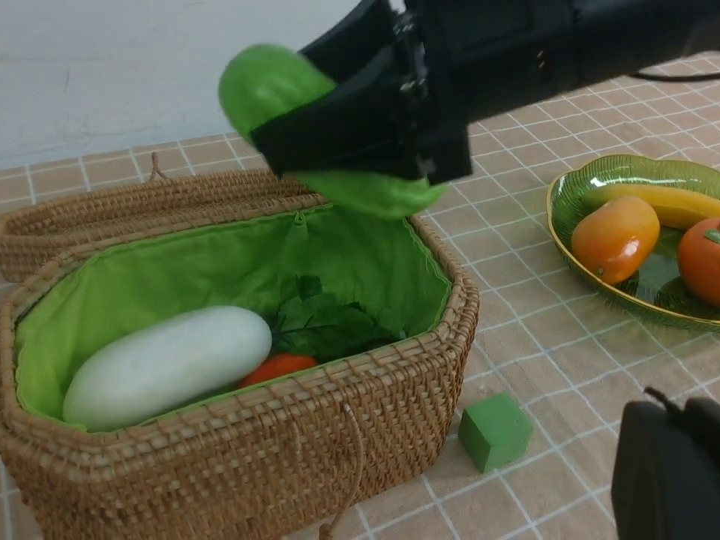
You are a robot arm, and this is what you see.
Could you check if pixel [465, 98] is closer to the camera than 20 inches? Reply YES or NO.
YES
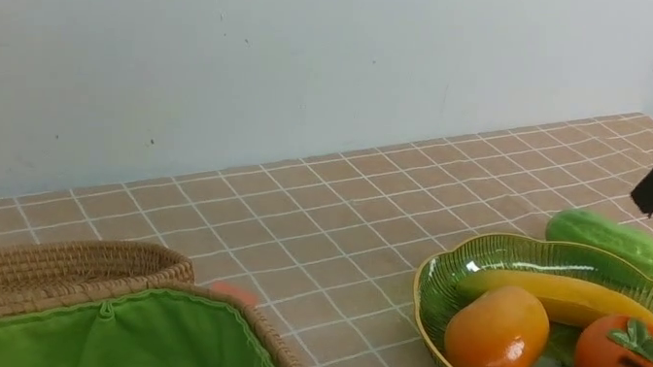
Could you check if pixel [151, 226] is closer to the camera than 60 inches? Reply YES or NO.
YES
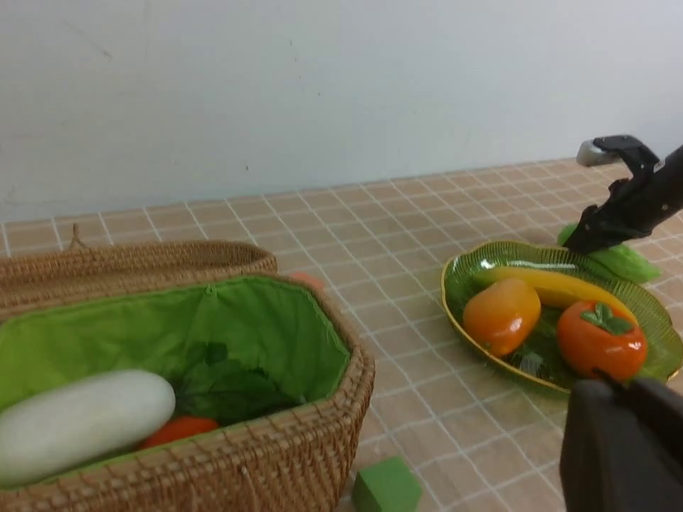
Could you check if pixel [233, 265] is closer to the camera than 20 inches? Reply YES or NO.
NO
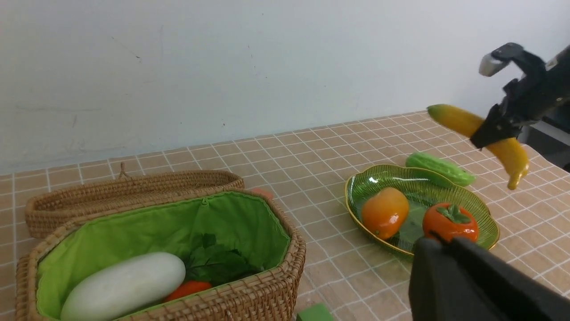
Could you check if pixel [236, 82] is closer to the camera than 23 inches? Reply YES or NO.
NO
